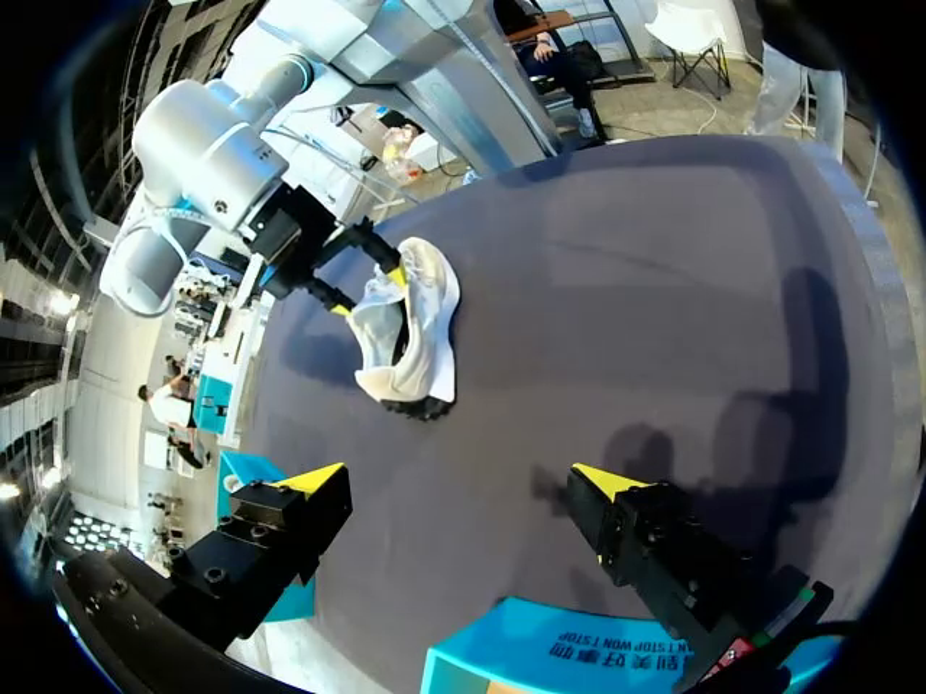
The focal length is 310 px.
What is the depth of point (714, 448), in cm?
20.4
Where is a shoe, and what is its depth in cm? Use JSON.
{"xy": [400, 324], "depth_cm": 43.0}
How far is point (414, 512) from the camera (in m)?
0.375
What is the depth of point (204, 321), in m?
4.587
